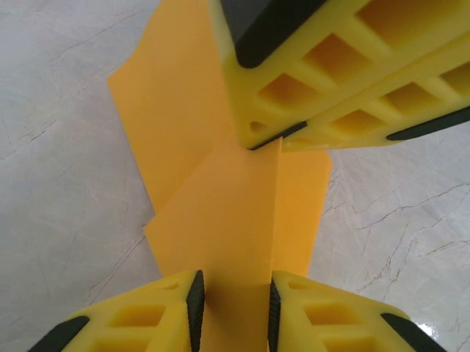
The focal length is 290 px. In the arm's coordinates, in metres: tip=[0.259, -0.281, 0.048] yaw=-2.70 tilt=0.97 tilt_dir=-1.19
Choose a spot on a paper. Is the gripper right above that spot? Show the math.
Paper: pixel (221, 213)
Where the gripper would land: (233, 285)
Error right in the image ≈ -0.004 m
Error up in the image ≈ 0.021 m
Image right, in the arm's axes = (cos(yaw), sin(yaw)) = (cos(-2.70), sin(-2.70)) = (-0.904, -0.427)
Image up, in the arm's axes = (-sin(yaw), cos(yaw)) = (0.427, -0.904)
Move = error right × image right + error up × image up = -0.004 × (-0.904, -0.427) + 0.021 × (0.427, -0.904) = (0.013, -0.017) m
Target = tip + move = (0.259, -0.281) + (0.013, -0.017) = (0.272, -0.298) m
Distance to move = √(0.013² + (-0.017)²) = 0.021 m
Lined up (within 0.02 m)? 0.021 ≥ 0.02, so no
